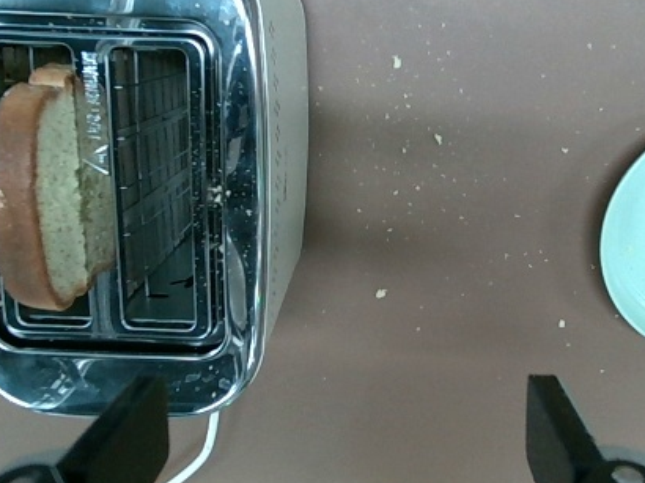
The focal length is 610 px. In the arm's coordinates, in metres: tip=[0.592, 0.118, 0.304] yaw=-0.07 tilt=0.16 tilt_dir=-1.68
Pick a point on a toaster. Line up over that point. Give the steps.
Toaster: pixel (265, 88)
Going straight down, the gripper lands at: (376, 139)
Gap right in the picture ≈ -0.047 m
Gap up in the picture ≈ 0.063 m
Picture right, in the arm's axes = (cos(yaw), sin(yaw)) = (cos(-0.07), sin(-0.07)) = (0.998, -0.070)
Picture up, in the arm's axes = (-sin(yaw), cos(yaw)) = (0.070, 0.998)
Move = gap right × picture right + gap up × picture up = -0.047 × (0.998, -0.070) + 0.063 × (0.070, 0.998) = (-0.042, 0.066) m
Goal = tip + move = (0.592, 0.118) + (-0.042, 0.066) = (0.550, 0.184) m
Length of the move = √((-0.042)² + 0.066²) = 0.078 m
Already lined up (within 0.02 m)? 0.078 ≥ 0.02, so no
